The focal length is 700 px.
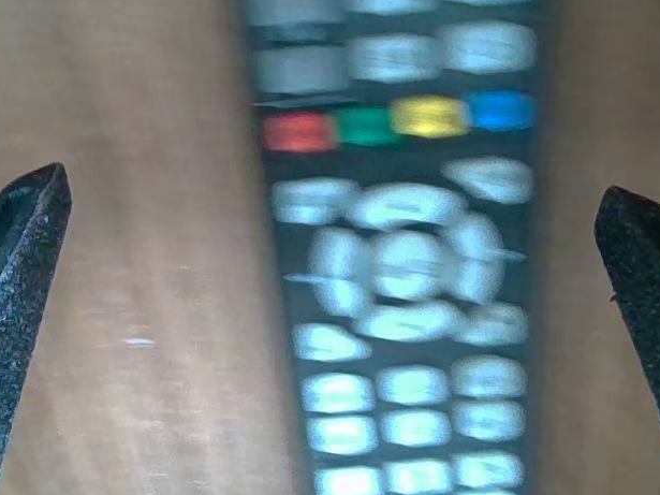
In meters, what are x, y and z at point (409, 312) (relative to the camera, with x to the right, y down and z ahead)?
(0.016, 0.013, 0.144)

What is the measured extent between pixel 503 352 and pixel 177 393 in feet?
0.248

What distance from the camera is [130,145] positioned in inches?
5.30

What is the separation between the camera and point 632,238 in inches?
4.52

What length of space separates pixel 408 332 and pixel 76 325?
0.241 ft

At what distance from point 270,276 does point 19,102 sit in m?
0.062

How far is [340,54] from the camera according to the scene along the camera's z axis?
116 mm

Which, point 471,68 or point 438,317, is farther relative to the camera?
point 438,317

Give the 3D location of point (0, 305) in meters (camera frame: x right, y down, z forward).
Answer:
(-0.044, 0.008, 0.091)

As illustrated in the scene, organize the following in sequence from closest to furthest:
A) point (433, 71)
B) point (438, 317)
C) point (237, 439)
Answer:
point (433, 71) < point (438, 317) < point (237, 439)

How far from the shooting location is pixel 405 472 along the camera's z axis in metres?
0.166

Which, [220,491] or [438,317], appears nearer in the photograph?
[438,317]

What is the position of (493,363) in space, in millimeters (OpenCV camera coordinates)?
(34, 24, 152)

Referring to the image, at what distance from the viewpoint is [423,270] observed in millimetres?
139

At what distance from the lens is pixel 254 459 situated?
179 millimetres

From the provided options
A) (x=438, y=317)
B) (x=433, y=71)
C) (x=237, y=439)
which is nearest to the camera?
(x=433, y=71)

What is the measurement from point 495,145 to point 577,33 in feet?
0.092

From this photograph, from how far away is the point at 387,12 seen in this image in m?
0.113

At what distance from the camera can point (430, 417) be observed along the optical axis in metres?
0.158

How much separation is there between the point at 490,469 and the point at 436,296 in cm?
5.2

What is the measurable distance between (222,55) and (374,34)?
0.098 feet

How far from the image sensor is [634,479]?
7.55 inches
